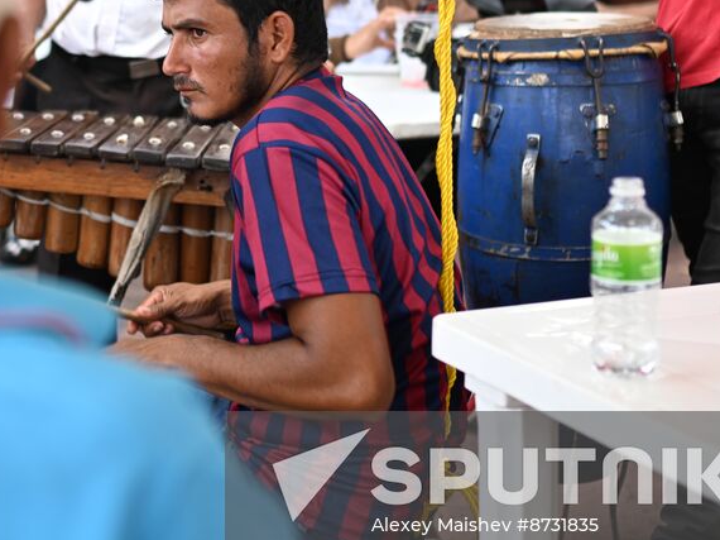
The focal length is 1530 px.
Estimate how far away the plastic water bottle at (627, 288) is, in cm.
212.1
